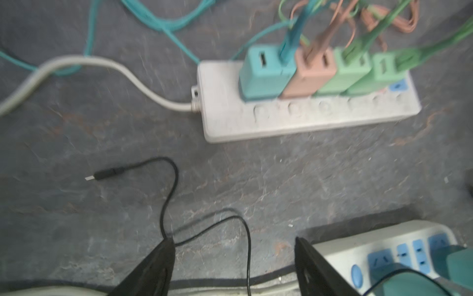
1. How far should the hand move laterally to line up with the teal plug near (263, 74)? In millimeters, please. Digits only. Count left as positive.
-23
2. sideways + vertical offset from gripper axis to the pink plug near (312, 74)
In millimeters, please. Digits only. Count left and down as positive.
-68, -78
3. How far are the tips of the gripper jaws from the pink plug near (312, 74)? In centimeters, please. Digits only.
14.0
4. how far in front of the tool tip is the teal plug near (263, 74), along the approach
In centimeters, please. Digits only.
8.2
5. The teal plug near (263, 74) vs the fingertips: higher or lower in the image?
higher
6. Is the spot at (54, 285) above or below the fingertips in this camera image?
below
